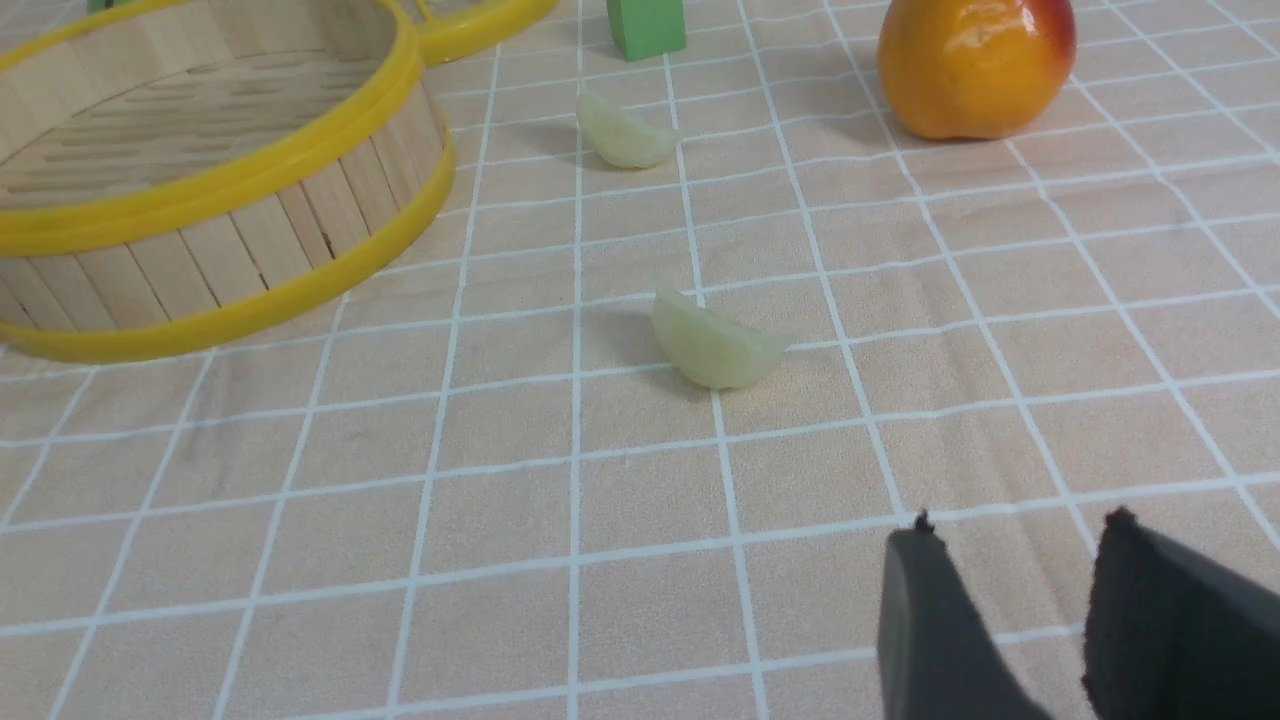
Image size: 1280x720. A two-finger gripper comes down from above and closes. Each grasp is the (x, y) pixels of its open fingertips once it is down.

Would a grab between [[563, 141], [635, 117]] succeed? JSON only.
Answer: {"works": true}

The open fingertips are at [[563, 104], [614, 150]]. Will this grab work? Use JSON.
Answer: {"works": false, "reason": "slips"}

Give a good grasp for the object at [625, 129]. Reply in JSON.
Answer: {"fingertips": [[593, 170], [646, 112]]}

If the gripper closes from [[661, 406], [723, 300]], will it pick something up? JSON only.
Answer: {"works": true}

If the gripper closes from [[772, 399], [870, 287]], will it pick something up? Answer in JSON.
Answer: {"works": false, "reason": "misses"}

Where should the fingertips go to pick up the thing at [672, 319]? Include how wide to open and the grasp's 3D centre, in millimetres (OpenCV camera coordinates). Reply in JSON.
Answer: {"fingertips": [[667, 397], [727, 311]], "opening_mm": 47, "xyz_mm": [14, -9, 320]}

